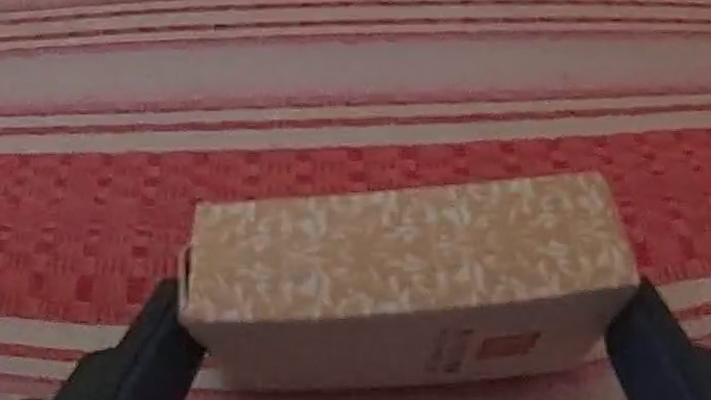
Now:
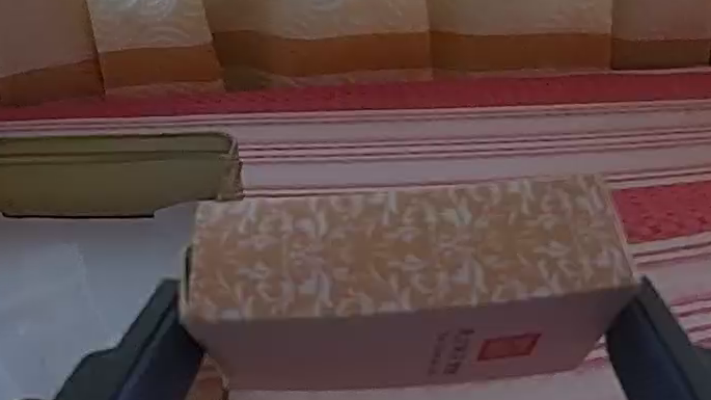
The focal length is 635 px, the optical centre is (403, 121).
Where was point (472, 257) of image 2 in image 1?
moved
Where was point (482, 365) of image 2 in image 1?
on the gripper
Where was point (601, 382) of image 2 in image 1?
out of view
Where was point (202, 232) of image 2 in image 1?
on the gripper
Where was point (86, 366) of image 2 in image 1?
on the gripper
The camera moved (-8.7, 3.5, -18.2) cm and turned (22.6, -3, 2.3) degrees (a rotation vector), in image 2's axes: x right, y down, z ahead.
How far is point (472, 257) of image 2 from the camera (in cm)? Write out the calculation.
Same point in image 1: it moved, so can't triangulate
Estimated depth ≈ 10.4 cm
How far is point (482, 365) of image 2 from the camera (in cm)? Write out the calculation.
Same point in image 1: it moves with the camera, so can't triangulate
Estimated depth ≈ 11.5 cm
